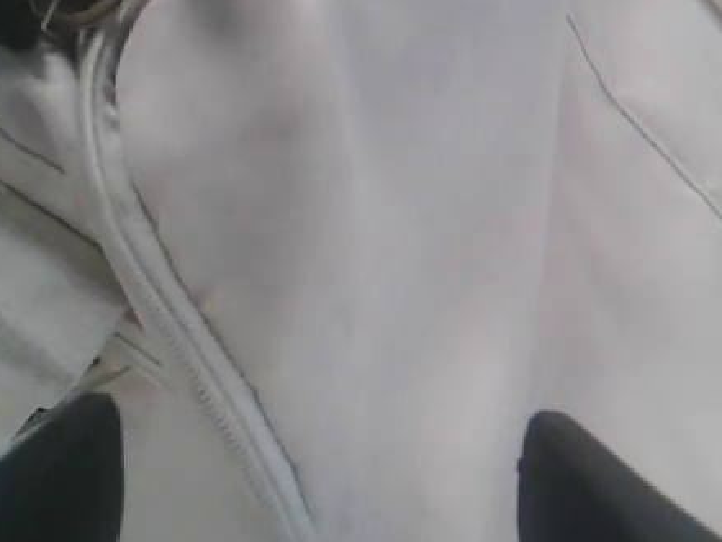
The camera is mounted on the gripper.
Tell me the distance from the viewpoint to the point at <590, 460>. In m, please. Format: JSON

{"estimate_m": 0.103}

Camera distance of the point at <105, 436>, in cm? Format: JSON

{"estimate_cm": 10.6}

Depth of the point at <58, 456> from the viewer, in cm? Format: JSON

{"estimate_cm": 9.4}

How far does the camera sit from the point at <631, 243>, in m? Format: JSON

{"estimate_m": 0.291}

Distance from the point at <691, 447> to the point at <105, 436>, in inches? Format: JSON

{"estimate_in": 9.3}

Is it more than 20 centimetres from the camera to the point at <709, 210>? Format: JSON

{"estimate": true}

